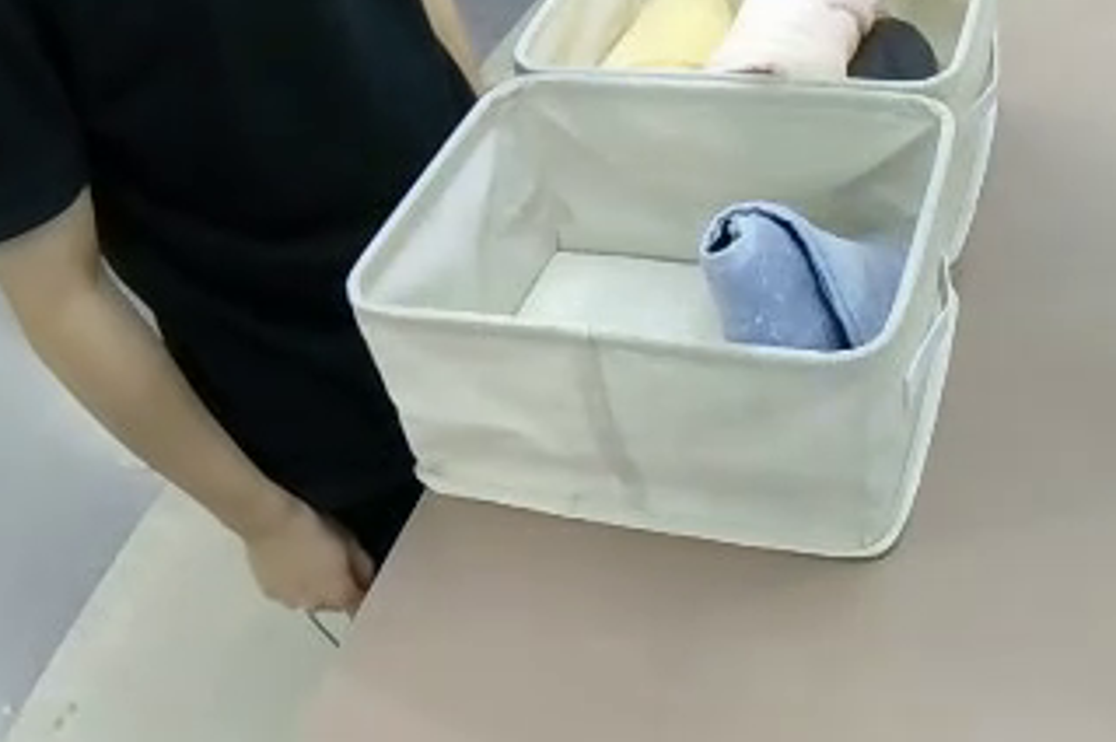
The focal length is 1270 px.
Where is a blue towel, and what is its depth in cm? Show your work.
Location: (795, 285)
Edges: (796, 348), (807, 222)
Span in pixels = sqrt((807 - 796)**2 + (348 - 222)**2) = 126 px
Actual span ~ 5.7 cm
Distance from the camera = focal length * actual span / span in pixels = 1270 * 5.7 / 126 = 57.5 cm
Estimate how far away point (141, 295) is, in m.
0.801
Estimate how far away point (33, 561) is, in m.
1.896
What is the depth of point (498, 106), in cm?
73.5
